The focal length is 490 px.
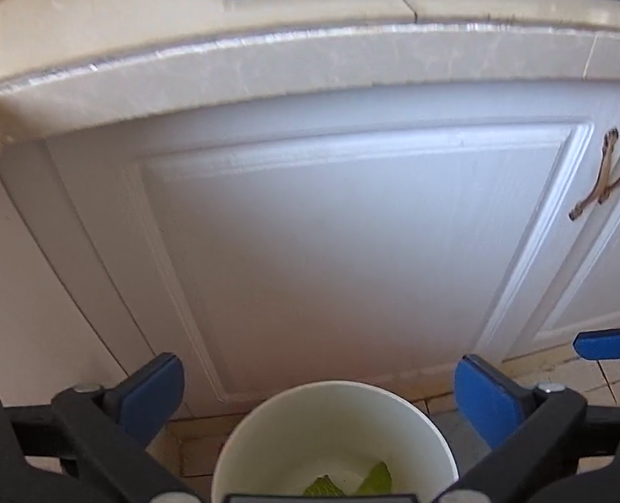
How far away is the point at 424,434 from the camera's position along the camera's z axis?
18.76 inches

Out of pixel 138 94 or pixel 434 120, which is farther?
pixel 434 120

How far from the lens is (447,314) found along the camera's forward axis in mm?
684

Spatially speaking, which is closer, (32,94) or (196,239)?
(32,94)

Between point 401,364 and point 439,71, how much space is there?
0.575 metres

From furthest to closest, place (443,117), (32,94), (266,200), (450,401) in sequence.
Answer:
(450,401)
(266,200)
(443,117)
(32,94)

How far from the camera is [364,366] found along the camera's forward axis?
2.567ft

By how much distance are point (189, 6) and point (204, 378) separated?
57.2cm

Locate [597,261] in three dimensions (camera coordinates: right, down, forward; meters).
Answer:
(0.447, 0.017, 0.673)

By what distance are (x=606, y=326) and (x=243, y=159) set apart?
0.891 metres

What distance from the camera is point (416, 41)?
0.982ft

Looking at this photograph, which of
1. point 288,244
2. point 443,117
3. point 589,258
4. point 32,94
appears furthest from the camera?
point 589,258

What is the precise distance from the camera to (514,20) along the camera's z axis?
29.5 cm

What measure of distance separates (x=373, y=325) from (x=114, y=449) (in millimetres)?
618

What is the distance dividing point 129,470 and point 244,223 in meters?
0.416

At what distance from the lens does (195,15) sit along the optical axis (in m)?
0.291

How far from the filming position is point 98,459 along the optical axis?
68 millimetres

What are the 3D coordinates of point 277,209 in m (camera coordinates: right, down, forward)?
(-0.031, -0.040, 0.467)

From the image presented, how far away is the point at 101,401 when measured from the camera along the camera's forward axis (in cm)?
9.8

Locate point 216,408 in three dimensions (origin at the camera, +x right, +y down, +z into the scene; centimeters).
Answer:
(-16.6, 27.7, 83.0)

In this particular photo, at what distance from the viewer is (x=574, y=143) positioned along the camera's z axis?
17.68 inches

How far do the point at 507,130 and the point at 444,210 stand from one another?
112 millimetres

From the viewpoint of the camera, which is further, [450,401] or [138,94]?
[450,401]
